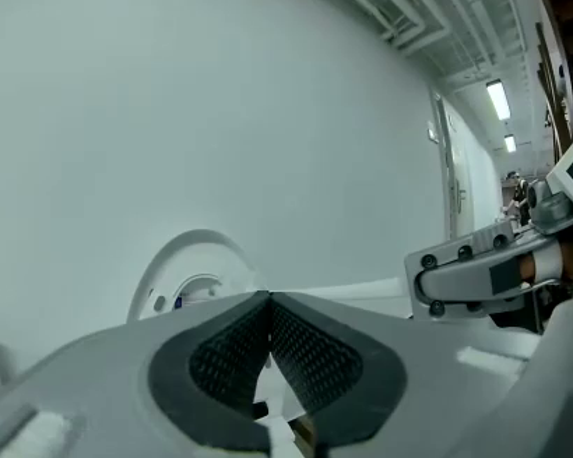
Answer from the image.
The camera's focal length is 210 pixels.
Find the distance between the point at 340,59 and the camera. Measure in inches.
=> 35.8 in
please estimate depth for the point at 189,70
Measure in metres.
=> 0.524 m
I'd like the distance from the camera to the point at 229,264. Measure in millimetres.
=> 576 mm
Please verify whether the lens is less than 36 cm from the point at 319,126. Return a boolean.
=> false
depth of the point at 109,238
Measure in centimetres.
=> 46.2 cm
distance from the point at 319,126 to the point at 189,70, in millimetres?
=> 560 mm
